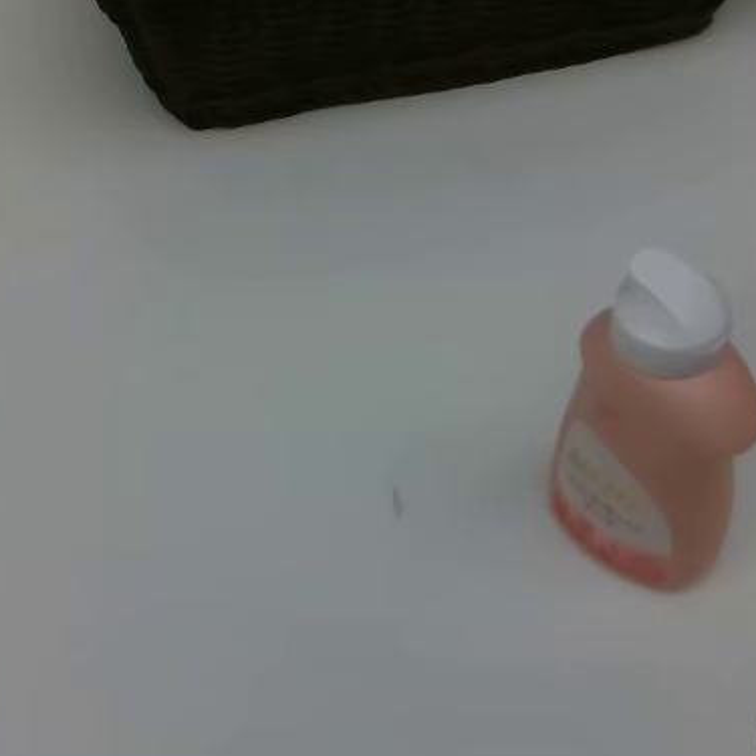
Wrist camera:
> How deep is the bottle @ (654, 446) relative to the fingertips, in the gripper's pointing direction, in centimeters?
About 18.5 cm.
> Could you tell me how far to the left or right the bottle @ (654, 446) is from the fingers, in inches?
Right 3.1 in.
